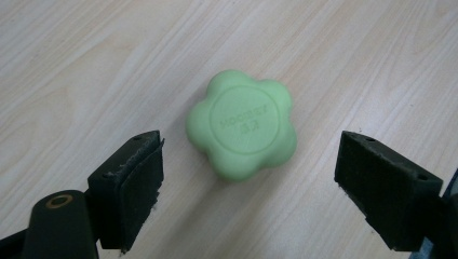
1. How far away does the green soap seen at [239, 126] sit from the point where this was shot, in inches? Roughly is fine.
5
